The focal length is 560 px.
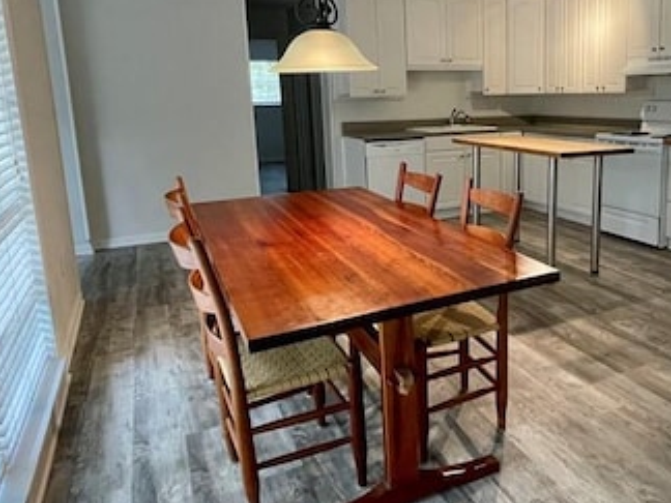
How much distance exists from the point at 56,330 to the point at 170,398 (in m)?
0.73

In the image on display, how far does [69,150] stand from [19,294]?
276 cm

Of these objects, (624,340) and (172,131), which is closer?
(624,340)

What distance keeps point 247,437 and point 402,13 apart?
15.1ft

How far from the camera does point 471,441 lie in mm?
2163

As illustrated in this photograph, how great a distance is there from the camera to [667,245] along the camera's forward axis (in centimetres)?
409

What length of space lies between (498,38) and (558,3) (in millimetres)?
802

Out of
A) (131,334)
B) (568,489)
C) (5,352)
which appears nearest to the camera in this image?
(568,489)

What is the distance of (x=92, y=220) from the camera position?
527cm

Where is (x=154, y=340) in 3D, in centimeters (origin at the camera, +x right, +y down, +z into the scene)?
(-91, 45, 342)

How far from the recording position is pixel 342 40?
7.66 feet

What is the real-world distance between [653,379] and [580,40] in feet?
12.2

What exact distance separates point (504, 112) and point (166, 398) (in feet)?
16.4

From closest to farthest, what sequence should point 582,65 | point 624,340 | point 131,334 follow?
1. point 624,340
2. point 131,334
3. point 582,65

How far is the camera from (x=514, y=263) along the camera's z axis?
1776 mm

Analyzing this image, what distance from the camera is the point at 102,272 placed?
4740 mm

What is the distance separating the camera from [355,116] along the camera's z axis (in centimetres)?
588

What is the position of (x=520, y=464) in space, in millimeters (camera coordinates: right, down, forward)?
(679, 759, 2003)

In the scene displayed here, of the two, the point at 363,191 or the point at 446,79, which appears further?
the point at 446,79

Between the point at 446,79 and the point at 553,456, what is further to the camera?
the point at 446,79

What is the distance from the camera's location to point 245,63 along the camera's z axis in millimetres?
5208

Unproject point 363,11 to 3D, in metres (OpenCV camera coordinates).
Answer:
(0.29, -2.31, 5.21)

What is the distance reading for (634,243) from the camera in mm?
4352
